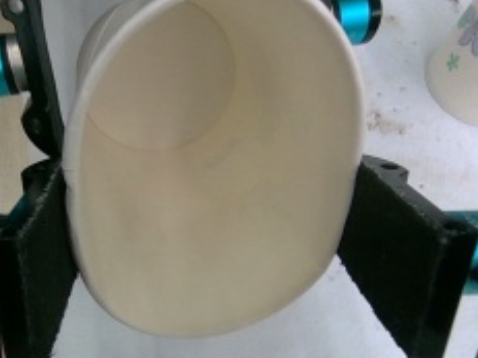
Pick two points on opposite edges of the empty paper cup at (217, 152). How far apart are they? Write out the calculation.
Physical size ≈ 6.4 cm
Edge pixels: (63, 167), (361, 140)
Apparent size = √((361 - 63)² + (167 - 140)²) = 299 px
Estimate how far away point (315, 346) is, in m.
0.181
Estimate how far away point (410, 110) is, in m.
0.236
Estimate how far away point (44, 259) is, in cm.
7.9
